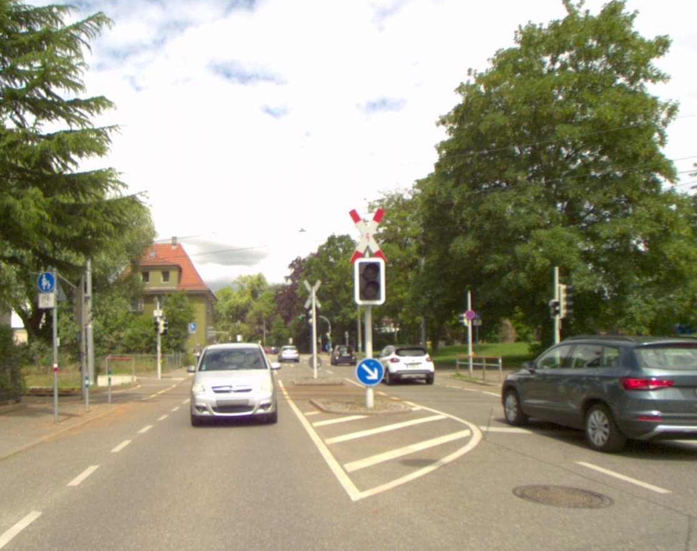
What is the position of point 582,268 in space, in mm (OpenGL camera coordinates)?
(9953, 94, -28066)

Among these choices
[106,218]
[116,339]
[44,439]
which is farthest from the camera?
[116,339]

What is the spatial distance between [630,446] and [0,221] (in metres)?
12.3

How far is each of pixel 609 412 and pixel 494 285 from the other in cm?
2235

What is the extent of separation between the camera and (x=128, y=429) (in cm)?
1087

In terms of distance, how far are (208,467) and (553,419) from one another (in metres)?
5.45

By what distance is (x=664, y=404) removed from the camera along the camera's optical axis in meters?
7.37

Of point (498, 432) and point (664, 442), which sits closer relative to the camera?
point (664, 442)

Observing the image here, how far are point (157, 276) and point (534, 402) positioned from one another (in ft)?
162

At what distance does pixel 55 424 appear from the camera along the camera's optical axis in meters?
11.0

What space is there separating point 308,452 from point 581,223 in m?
27.0

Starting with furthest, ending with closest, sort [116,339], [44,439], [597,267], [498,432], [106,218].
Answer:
[116,339] → [597,267] → [106,218] → [498,432] → [44,439]

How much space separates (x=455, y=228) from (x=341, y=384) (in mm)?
14982

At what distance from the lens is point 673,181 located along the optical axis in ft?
95.8

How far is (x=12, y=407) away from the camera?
11735 mm

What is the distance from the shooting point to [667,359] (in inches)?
301

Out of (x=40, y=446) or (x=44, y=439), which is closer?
(x=40, y=446)

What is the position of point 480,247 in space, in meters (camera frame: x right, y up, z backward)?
(6.50, 1.30, -32.58)

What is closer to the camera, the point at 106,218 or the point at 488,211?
the point at 106,218

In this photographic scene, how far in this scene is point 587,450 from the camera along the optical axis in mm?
9168

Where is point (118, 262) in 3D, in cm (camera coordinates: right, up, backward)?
(-1762, 103, -4113)

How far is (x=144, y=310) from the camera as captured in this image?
161 feet

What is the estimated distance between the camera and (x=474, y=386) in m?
22.6
